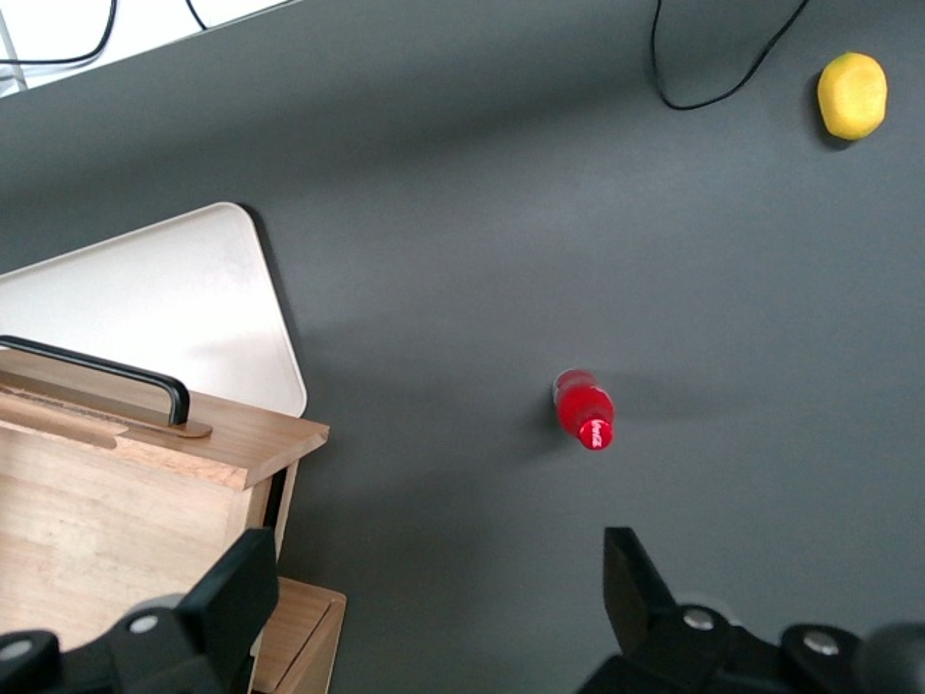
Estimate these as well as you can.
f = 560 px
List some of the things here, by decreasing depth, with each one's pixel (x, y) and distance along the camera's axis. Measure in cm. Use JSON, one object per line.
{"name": "white tray", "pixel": [191, 298], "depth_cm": 65.7}
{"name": "yellow lemon", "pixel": [852, 90], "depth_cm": 53.5}
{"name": "red bottle", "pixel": [584, 409], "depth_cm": 47.6}
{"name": "wooden box", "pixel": [107, 509], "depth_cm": 46.7}

